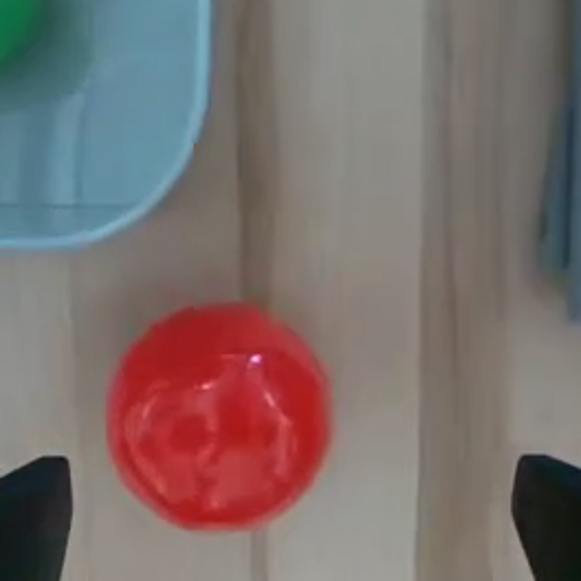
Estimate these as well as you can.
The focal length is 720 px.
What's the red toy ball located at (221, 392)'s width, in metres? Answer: 0.051
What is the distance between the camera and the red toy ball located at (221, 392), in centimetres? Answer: 15.7
